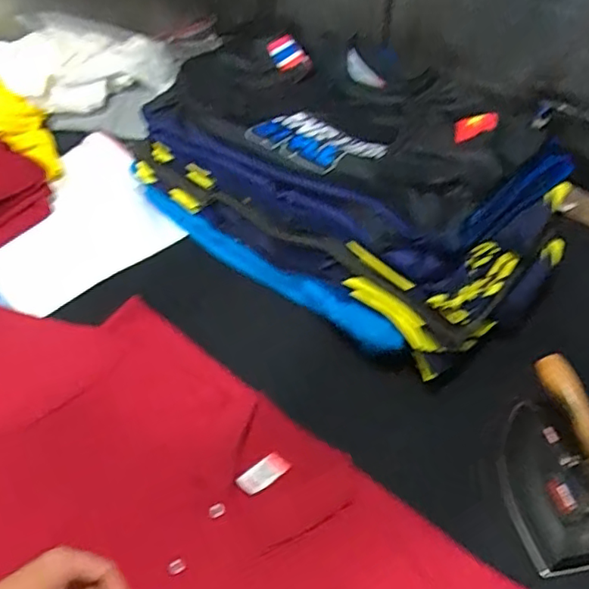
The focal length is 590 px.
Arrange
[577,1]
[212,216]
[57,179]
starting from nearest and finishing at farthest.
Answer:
[212,216] < [57,179] < [577,1]

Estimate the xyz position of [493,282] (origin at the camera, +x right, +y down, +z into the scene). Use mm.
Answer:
(259, -16, 761)

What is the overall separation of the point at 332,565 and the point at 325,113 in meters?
0.61

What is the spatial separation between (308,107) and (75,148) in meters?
0.47

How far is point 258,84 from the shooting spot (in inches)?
33.74

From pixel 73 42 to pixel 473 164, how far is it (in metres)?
0.73

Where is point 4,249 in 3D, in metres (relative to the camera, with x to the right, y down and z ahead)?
(-0.460, -0.072, 0.931)

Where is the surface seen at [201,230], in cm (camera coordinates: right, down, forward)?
(-14.4, -9.9, 90.5)

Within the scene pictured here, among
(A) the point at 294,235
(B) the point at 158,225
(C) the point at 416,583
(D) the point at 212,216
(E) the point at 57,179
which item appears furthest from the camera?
(B) the point at 158,225

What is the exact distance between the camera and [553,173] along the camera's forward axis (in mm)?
850

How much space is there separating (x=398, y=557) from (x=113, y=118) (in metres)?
0.90

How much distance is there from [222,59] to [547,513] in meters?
0.72

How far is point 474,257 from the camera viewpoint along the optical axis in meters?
0.73

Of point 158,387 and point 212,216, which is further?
point 212,216

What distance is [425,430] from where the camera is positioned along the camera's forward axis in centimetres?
75.6

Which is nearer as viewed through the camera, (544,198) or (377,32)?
(544,198)

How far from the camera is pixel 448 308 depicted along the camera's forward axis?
0.72 meters

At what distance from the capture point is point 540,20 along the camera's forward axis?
50.35 inches

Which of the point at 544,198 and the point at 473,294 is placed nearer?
the point at 473,294

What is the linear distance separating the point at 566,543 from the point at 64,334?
665 millimetres

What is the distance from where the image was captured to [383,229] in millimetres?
718

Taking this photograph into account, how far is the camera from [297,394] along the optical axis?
81.6cm

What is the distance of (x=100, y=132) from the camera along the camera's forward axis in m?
1.08
